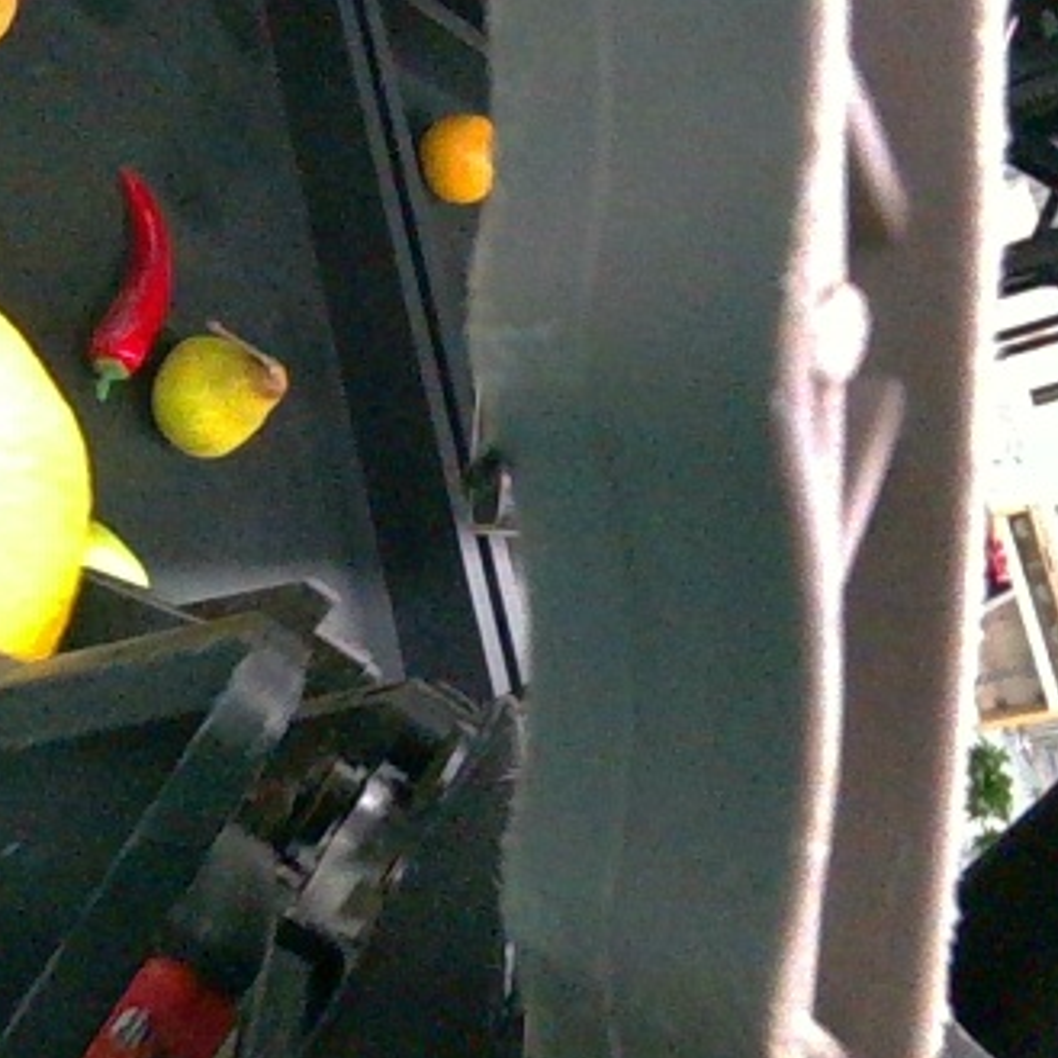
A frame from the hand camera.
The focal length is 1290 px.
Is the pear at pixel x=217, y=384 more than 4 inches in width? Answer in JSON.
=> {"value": false}
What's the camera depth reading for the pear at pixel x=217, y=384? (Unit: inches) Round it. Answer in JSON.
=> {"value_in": 29}
